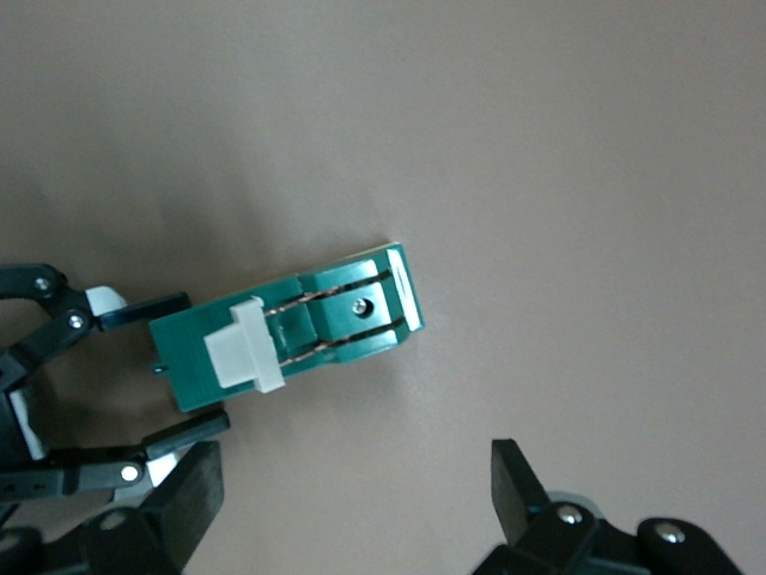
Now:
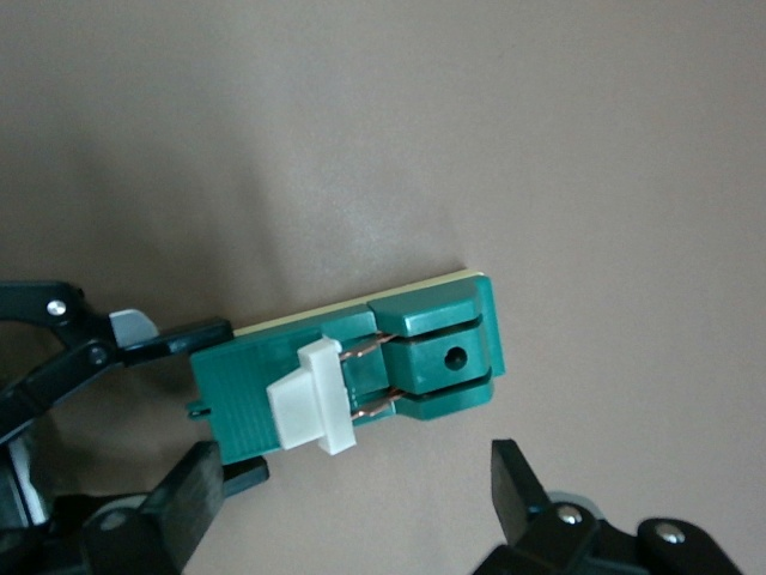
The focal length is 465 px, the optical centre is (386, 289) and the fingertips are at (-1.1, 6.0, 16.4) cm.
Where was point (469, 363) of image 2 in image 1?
[376, 312]
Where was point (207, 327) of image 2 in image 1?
[167, 299]
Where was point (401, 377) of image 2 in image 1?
[322, 329]
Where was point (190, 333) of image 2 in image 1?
[152, 304]
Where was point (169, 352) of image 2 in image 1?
[134, 319]
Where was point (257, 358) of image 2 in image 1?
[202, 320]
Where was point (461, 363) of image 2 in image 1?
[368, 312]
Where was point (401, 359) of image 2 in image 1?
[320, 313]
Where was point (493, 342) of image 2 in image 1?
[408, 299]
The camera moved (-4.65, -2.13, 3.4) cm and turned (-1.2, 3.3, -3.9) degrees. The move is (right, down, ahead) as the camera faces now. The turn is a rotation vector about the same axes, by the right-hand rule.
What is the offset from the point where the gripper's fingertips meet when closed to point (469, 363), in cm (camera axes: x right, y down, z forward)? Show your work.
Same point in image 1: (376, 312)
Lens distortion: small
With the camera's turn undone = (376, 312) rotated by (1.2, -3.3, 3.9) degrees = (348, 301)
Disparity in x = 348 - 469 = -121 px
Pixels from centre = 348 - 386 = -38 px
Depth = (focal length * move right - pixels from centre * move ahead) / disparity = (465 * (-4.65) - (-38) * 3.4) / (-121) = (-2162.25 - (-129.2)) / (-121) = -2033.05 / (-121) = 16.8 cm
Right of the camera = (x - centre x) * depth / focal length = (469 - 386) * 16.8 / 465 = 3.0 cm
Down from the camera = (y - centre y) * depth / focal length = (363 - 289) * 16.8 / 465 = 2.7 cm
Offset = (right, down, depth) - fingertips = (3.0, 2.7, 16.8) - (-1.1, 6.0, 16.4) = (4.1, -3.3, 0.4) cm
Would the fingertips close on that exact spot? no
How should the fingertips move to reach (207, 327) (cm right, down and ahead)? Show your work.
Same point in image 1: (167, 299)
Lens distortion: small
With the camera's turn undone = (167, 299) rotated by (1.2, -3.3, 3.9) degrees = (133, 273)
Disparity in x = 133 - 207 = -74 px
Pixels from centre = 133 - 386 = -253 px
Depth = (focal length * move right - pixels from centre * move ahead) / disparity = (465 * (-4.65) - (-253) * 3.4) / (-74) = (-2162.25 - (-860.2)) / (-74) = -1302.05 / (-74) = 17.6 cm
Right of the camera = (x - centre x) * depth / focal length = (207 - 386) * 17.6 / 465 = -6.8 cm
Down from the camera = (y - centre y) * depth / focal length = (327 - 289) * 17.6 / 465 = 1.4 cm
Offset = (right, down, depth) - fingertips = (-6.8, 1.4, 17.6) - (-1.1, 6.0, 16.4) = (-5.7, -4.6, 1.2) cm
Would the fingertips close on that exact spot? no
